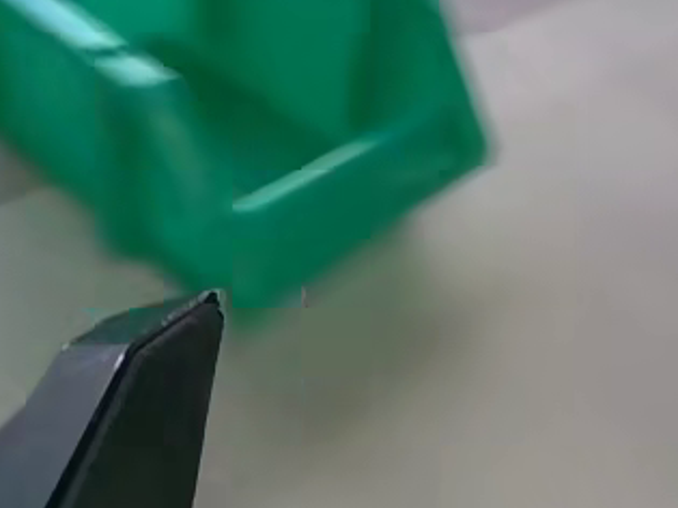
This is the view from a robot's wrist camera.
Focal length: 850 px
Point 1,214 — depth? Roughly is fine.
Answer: 0.28 meters
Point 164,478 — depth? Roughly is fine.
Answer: 0.08 meters
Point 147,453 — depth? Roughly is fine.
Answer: 0.08 meters
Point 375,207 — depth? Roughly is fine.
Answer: 0.27 meters
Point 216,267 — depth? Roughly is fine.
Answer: 0.25 meters
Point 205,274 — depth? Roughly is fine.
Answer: 0.25 meters
